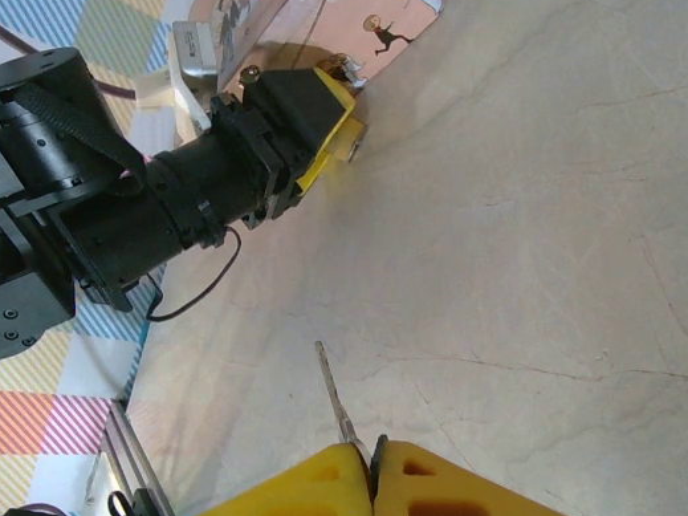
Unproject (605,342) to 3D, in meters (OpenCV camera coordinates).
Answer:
(0.104, 0.034, 0.201)

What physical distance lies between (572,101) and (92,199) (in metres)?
0.243

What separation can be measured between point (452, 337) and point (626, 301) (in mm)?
90

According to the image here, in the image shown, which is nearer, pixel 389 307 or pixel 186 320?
pixel 389 307

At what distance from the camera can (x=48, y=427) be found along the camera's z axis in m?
0.725

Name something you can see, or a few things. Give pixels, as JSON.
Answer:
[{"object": "small thin metal key", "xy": [333, 389]}]

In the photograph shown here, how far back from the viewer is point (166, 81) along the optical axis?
356 millimetres

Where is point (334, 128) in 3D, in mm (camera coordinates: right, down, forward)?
(-5, -80, 326)

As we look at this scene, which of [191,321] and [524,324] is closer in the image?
[524,324]

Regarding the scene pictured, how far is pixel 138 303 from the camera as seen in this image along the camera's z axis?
76.0 centimetres

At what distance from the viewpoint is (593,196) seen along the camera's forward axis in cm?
22.1

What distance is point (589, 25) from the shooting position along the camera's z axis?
0.244m

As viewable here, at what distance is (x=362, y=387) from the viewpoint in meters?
0.315

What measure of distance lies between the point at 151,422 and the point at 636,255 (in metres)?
0.566

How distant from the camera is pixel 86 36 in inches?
26.64

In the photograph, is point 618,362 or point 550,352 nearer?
point 618,362

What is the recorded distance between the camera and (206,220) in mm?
311

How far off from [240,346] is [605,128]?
34.4 centimetres
